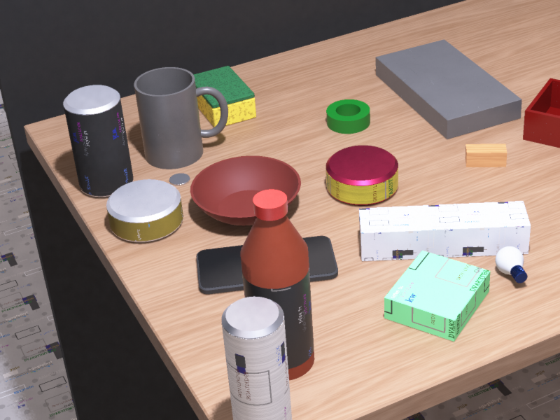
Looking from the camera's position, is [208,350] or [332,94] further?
[332,94]

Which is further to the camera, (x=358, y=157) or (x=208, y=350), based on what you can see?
(x=358, y=157)

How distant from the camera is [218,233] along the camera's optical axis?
4.141ft

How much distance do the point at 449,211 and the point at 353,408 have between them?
28.0 cm

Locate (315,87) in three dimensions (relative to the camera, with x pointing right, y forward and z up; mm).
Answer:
(49, 1528, 168)

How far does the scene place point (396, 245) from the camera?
1190mm

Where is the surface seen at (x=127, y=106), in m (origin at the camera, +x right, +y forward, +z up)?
(-0.208, 1.519, 0.142)

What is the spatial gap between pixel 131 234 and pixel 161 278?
0.251 ft

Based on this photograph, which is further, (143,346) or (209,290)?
(143,346)

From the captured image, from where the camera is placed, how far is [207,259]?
1.210m

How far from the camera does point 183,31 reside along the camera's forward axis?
1580 millimetres

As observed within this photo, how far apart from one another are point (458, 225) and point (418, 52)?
0.422 m

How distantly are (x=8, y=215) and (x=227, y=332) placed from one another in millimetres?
1742

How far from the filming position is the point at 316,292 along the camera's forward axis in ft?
3.819

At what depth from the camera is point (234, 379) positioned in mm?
954

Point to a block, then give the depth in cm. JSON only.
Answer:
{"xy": [486, 155], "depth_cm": 133.0}

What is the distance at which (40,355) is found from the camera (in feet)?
7.087

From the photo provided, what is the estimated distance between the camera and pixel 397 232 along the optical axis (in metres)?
1.180

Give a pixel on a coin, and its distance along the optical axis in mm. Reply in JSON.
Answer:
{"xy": [179, 179], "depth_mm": 1356}
